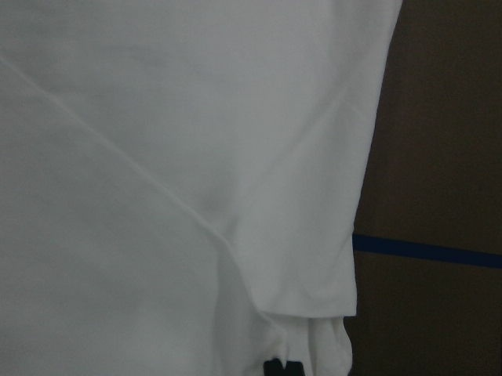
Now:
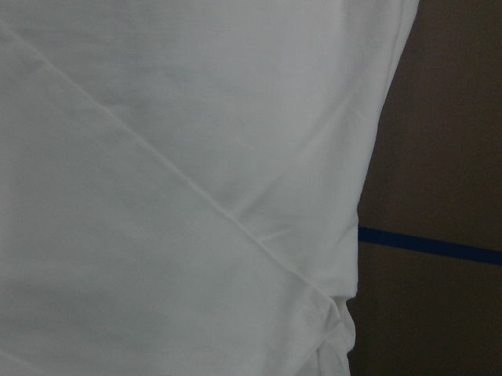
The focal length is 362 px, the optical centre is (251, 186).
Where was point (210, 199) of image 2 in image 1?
[190, 209]
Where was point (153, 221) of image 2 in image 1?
[119, 239]
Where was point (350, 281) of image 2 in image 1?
[351, 300]
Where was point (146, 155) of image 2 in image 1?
[108, 156]
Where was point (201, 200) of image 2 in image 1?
[179, 211]
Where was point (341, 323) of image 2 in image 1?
[340, 345]
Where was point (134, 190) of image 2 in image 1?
[94, 201]
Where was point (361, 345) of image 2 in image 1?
[357, 365]
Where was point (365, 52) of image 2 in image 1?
[357, 41]
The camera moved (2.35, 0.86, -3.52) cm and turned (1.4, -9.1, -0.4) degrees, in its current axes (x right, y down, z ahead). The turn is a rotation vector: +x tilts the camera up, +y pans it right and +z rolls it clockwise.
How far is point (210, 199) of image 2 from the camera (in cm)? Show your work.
Match in image 1: (190, 209)
Lens distortion: small
With the camera's turn undone = (190, 209) rotated by (-1.4, 9.1, 0.4) degrees = (248, 217)
Parallax in x = 248 − 210 = 38 px
Pixels from centre = 248 − 251 = -3 px
Depth = (focal length × move right − pixels from centre × move ahead) / parallax = (362 × 2.35 − (-3) × (-3.52)) / 38 = (850.7 − 10.56) / 38 = 840.14 / 38 = 22.1 cm
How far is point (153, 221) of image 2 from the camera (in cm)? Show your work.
Match in image 1: (119, 239)
Lens distortion: small
With the camera's turn undone = (119, 239) rotated by (-1.4, 9.1, 0.4) degrees = (180, 245)
Parallax in x = 180 − 153 = 27 px
Pixels from centre = 180 − 251 = -71 px
Depth = (focal length × move right − pixels from centre × move ahead) / parallax = (362 × 2.35 − (-71) × (-3.52)) / 27 = (850.7 − 249.92) / 27 = 600.78 / 27 = 22.3 cm
